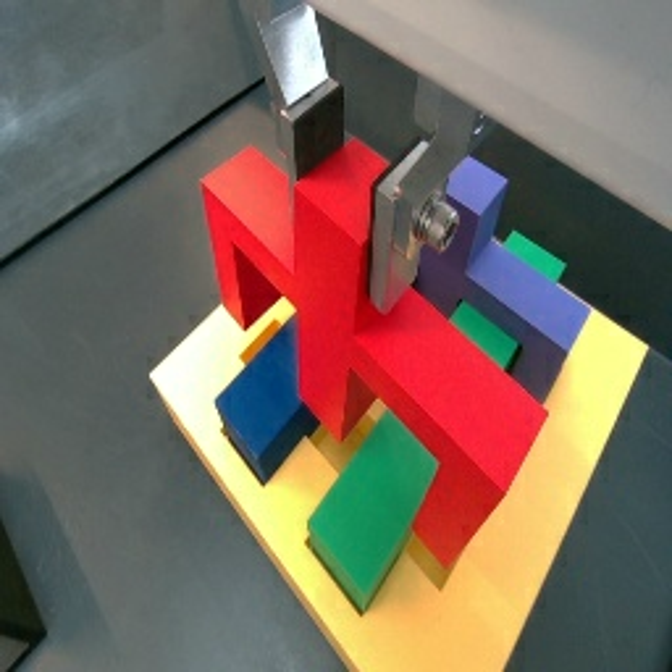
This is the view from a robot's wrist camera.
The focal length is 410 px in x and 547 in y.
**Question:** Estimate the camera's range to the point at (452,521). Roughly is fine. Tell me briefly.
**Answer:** 16 centimetres or so.

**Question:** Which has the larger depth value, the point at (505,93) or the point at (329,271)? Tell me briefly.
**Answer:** The point at (329,271) is the farther one.

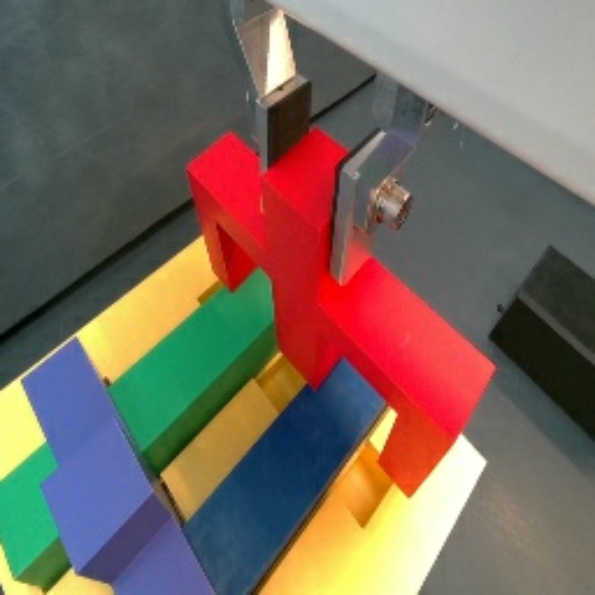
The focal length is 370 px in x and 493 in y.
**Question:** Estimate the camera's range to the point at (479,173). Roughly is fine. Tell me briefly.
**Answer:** 44 centimetres or so.

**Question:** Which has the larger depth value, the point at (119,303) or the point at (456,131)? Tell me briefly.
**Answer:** The point at (456,131) is the farther one.

